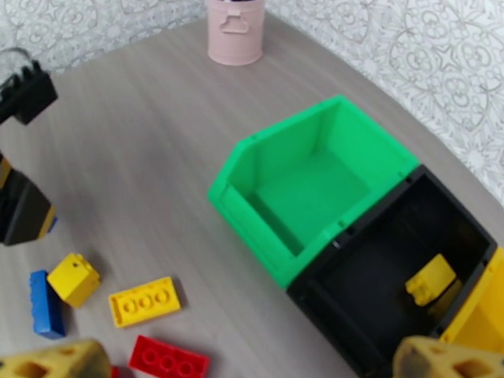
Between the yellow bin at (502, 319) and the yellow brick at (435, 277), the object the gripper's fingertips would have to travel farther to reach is the yellow bin.
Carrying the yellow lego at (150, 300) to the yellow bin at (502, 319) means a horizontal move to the right in the frame.
